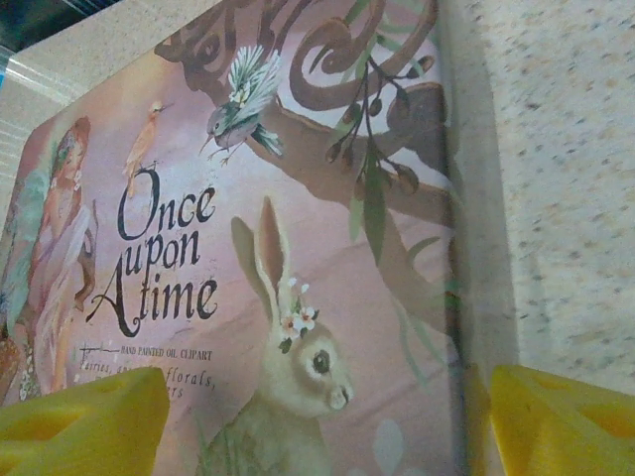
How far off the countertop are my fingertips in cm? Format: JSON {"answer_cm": 7.3}
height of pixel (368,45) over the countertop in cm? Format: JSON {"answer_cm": 8.1}
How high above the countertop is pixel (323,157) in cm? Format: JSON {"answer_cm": 8.2}
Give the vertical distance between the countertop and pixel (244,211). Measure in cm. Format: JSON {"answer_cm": 8.4}
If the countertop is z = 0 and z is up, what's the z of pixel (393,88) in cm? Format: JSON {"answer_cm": 8.0}
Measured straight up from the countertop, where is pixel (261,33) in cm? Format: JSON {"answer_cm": 8.5}
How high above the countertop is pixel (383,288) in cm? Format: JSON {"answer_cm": 8.1}
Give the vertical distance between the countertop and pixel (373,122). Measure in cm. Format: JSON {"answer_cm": 8.1}
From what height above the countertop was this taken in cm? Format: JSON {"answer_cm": 15.5}
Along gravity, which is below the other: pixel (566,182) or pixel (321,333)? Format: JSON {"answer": "pixel (566,182)"}
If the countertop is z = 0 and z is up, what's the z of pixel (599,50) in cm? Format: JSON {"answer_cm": 0.0}
